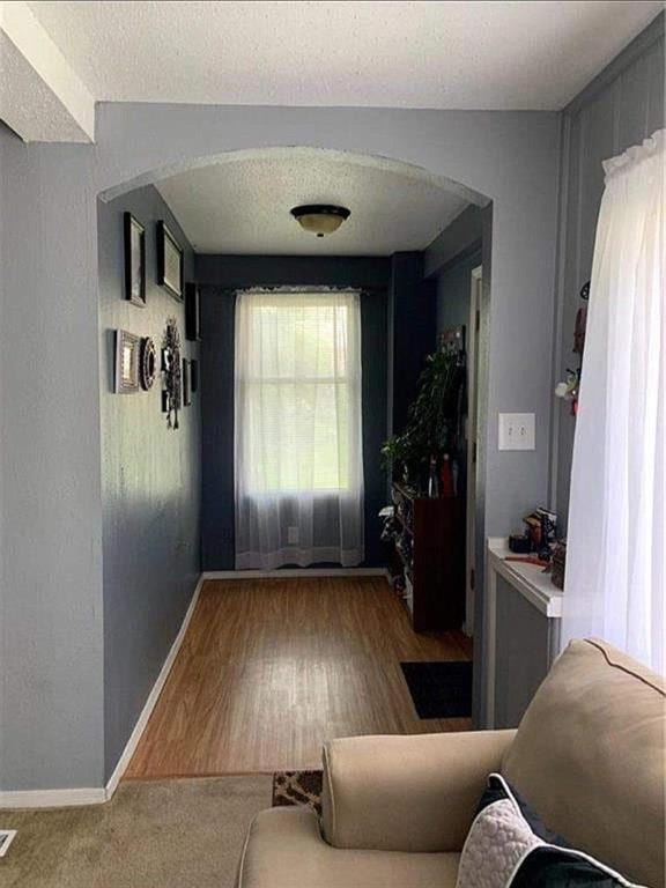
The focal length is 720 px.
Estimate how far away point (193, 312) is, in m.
4.645
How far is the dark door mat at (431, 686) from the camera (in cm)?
347.9
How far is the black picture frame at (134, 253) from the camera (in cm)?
284.2
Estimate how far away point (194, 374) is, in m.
4.973
